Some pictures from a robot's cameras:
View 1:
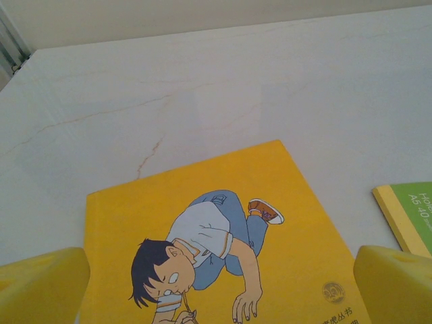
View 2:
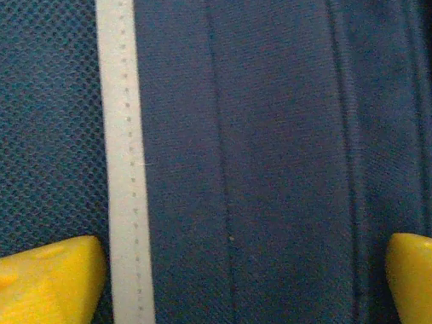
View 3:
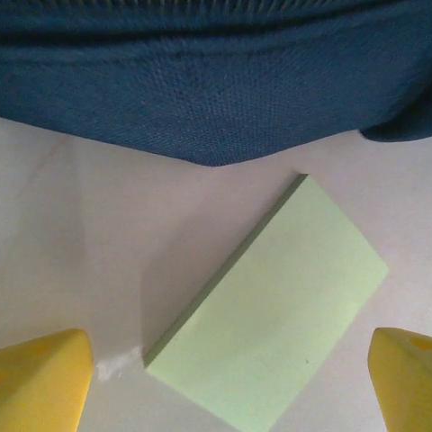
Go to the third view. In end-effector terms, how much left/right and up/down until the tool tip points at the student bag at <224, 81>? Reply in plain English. You point straight at the student bag at <224, 81> after moving 2 mm to the left and 67 mm up.
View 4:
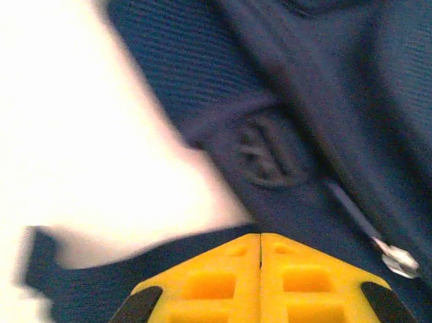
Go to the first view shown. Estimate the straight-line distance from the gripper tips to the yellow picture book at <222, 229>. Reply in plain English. The straight-line distance between the gripper tips and the yellow picture book at <222, 229> is 65 mm.
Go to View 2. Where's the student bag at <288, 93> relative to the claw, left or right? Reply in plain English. With the gripper as reference, the student bag at <288, 93> sits to the right.
